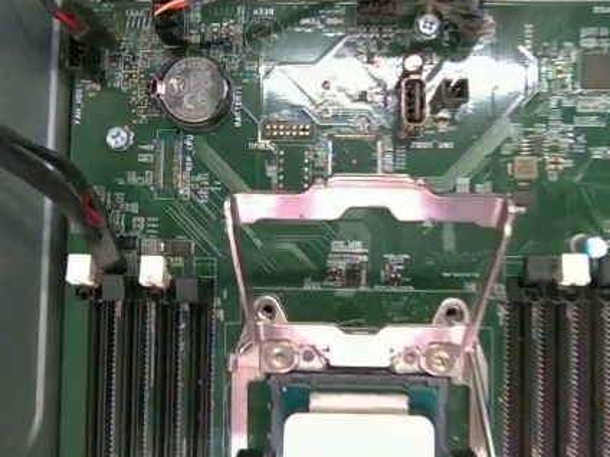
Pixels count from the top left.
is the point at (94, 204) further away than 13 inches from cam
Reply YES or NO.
NO

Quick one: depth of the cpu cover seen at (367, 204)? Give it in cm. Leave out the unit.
17.2

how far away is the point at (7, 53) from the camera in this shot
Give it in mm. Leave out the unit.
150

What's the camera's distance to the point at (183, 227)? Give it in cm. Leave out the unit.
17.5

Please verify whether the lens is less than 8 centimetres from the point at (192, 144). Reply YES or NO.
NO

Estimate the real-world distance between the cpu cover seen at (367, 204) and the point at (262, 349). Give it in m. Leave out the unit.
0.053

